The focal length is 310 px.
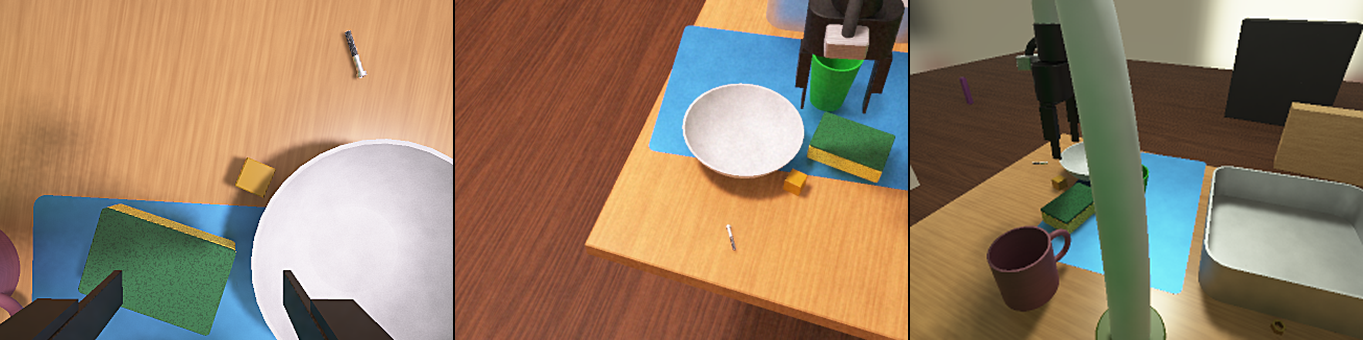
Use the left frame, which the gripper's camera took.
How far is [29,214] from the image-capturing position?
0.269 metres

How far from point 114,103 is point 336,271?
0.234 metres

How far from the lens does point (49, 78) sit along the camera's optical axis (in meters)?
0.269

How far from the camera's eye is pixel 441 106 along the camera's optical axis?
0.262 meters

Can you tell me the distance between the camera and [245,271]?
0.868 ft

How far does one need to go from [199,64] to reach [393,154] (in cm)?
16.6

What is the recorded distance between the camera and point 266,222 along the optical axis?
22.2 centimetres

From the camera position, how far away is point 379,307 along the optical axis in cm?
25.4

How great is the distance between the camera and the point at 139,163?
0.267 m

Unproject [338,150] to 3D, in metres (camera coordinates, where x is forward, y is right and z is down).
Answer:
(0.215, 0.076, -0.013)

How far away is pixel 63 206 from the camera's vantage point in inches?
10.56

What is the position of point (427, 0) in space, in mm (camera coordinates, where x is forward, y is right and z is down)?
(262, 160, -134)

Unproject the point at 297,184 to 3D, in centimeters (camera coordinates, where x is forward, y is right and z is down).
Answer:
(23.0, 5.2, 1.1)

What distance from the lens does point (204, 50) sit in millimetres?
266
